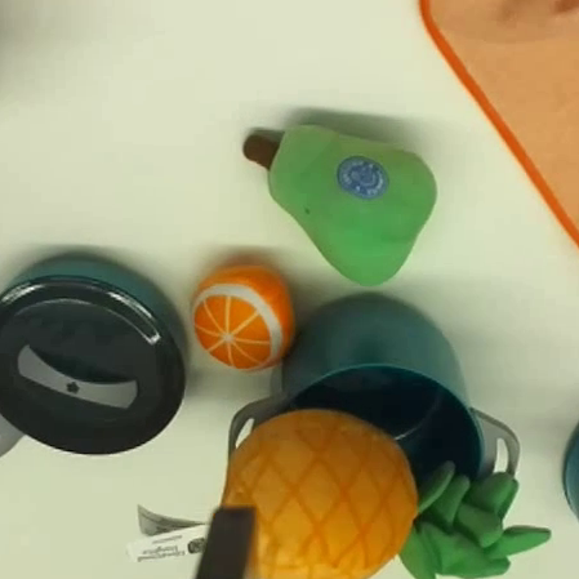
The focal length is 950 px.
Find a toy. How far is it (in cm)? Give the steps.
Pixel: (350, 183)
Edge pixels: (301, 126), (411, 251)
Size in the image = √((411 - 301)² + (251 - 126)²) = 167 px
Actual size ≈ 7.9 cm
Distance = focal length × actual size / size in the image = 950 × 7.9 / 167 = 44.9 cm
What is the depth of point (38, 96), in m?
0.458
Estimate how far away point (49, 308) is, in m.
0.486
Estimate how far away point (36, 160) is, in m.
0.476
